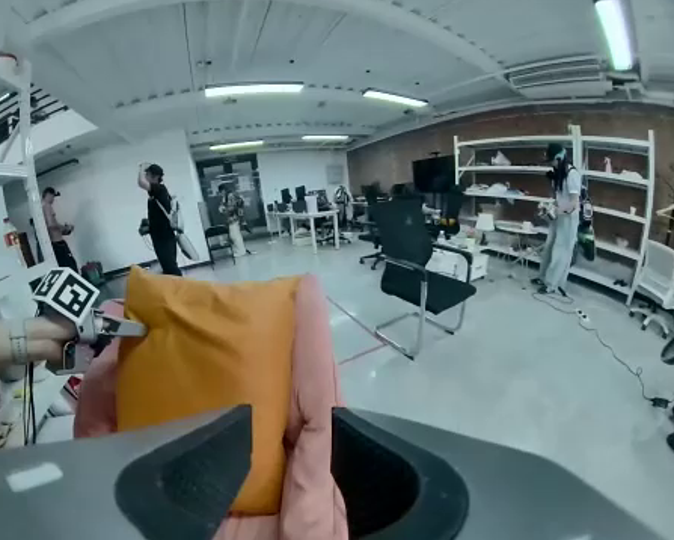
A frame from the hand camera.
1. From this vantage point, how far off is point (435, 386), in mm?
~1263 mm
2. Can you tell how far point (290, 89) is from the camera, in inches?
~99.2 in
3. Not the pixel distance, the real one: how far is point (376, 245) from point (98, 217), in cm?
~499.6 cm
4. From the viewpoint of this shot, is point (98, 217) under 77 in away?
No
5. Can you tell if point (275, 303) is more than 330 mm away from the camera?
Yes
